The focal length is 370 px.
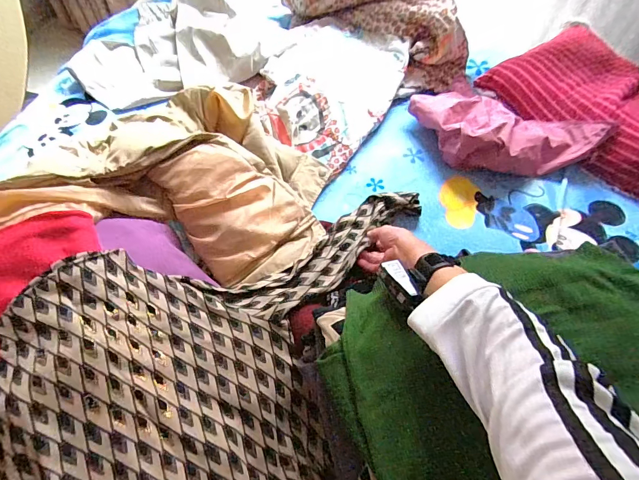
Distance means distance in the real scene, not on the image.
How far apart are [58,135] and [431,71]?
2.950 ft

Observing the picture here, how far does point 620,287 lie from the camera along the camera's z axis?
53.1cm

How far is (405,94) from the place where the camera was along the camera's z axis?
0.934m

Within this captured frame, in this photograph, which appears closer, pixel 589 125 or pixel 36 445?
pixel 36 445

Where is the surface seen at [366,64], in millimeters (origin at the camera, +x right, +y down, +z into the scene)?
(107, -416, 908)

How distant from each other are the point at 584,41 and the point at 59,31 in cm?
206.5

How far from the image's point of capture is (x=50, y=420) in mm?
422

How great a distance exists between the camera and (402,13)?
917mm

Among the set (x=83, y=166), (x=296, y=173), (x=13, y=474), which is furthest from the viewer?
(x=296, y=173)

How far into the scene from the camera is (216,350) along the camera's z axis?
54.6cm

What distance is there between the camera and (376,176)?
0.816 meters

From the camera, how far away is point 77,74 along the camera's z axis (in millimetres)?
885

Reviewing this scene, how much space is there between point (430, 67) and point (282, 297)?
0.712 metres

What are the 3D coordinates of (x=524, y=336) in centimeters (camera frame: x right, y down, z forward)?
(18.1, 8.7, 34.7)

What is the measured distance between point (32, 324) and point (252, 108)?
504mm

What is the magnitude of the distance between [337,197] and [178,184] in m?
0.314

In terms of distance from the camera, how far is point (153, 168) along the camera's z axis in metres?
0.621

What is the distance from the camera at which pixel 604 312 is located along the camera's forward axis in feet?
1.734

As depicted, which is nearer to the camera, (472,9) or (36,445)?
(36,445)

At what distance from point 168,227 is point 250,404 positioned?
1.109ft

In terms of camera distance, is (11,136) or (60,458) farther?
(11,136)

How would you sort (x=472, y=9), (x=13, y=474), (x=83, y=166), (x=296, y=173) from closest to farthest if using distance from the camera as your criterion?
(x=13, y=474)
(x=83, y=166)
(x=296, y=173)
(x=472, y=9)

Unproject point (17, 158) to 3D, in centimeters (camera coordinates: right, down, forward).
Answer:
(-66.6, -17.9, 77.2)
